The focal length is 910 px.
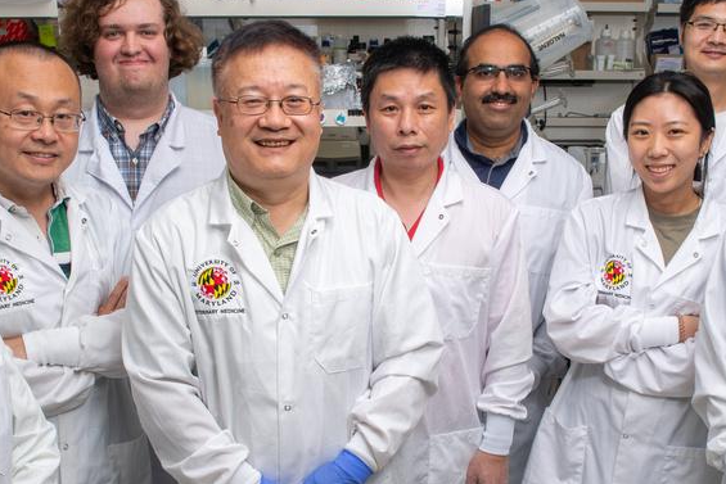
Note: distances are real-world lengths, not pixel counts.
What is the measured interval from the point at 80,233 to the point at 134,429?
0.42m

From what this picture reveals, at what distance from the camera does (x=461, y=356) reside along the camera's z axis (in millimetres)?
1864

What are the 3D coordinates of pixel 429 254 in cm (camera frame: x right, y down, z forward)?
(14, 3, 185)

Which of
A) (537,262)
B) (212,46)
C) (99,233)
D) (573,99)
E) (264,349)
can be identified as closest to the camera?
(264,349)

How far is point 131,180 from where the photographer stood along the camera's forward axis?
2023 mm

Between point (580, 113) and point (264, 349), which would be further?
point (580, 113)

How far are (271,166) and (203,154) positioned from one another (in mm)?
632

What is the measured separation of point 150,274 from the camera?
1.50 m

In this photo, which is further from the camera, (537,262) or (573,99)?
(573,99)

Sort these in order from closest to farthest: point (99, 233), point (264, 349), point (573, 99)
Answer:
point (264, 349) → point (99, 233) → point (573, 99)

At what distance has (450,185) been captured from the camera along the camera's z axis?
6.21ft

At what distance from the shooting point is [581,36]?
12.6 ft

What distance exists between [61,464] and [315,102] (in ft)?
2.58

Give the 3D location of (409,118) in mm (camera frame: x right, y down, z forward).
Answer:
(91, -241, 1802)

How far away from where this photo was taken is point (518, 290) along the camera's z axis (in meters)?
1.87

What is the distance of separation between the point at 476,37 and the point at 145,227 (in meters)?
0.98

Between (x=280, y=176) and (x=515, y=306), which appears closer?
(x=280, y=176)

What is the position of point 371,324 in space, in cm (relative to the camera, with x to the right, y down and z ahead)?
(2, 14, 158)

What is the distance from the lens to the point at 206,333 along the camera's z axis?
1498 mm

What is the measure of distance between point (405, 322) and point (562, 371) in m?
0.74

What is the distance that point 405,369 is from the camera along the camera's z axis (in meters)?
1.56

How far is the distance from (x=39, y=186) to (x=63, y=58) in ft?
0.80

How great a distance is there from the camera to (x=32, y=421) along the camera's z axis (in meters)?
1.43
